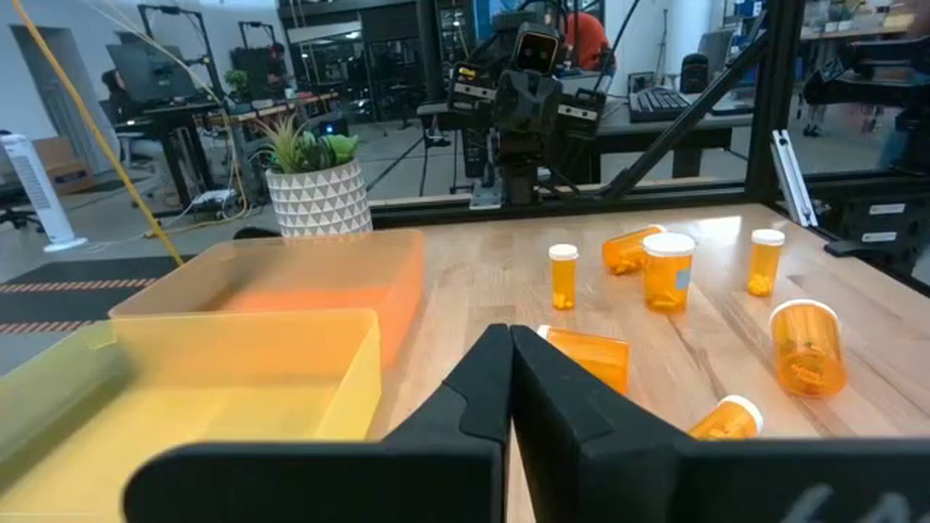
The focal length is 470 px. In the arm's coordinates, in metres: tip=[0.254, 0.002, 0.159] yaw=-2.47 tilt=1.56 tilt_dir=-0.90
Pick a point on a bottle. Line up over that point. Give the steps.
Bottle: at (599, 353)
Going straight down, the gripper lands: below the picture
Error right in the picture ~ 0.070 m
Error up in the picture ~ 0.196 m
Picture right, in the arm's axes = (cos(yaw), sin(yaw)) = (cos(-2.47), sin(-2.47)) = (-0.783, -0.622)
Picture up, in the arm's axes = (-sin(yaw), cos(yaw)) = (0.622, -0.783)
Move = error right * picture right + error up * picture up = 0.070 * (-0.783, -0.622) + 0.196 * (0.622, -0.783) = (0.067, -0.197) m
Target = tip + move = (0.254, 0.002) + (0.067, -0.197) = (0.321, -0.195) m
Distance to move = sqrt(0.067**2 + (-0.197)**2) = 0.208 m
Lined up before moving (within 0.02 m)? 0.208 >= 0.02, so no
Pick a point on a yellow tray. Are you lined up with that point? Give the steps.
Yellow tray: at (147, 385)
Going straight down, the gripper lands: below the picture
Error right in the picture ~ -0.308 m
Error up in the picture ~ 0.245 m
Picture right, in the arm's axes = (cos(yaw), sin(yaw)) = (cos(-2.47), sin(-2.47)) = (-0.783, -0.622)
Picture up, in the arm's axes = (-sin(yaw), cos(yaw)) = (0.622, -0.783)
Move = error right * picture right + error up * picture up = -0.308 * (-0.783, -0.622) + 0.245 * (0.622, -0.783) = (0.394, 0.000) m
Target = tip + move = (0.254, 0.002) + (0.394, 0.000) = (0.648, 0.002) m
Distance to move = sqrt(0.394**2 + 0.000**2) = 0.394 m
Lined up (within 0.02 m)? 0.394 >= 0.02, so no
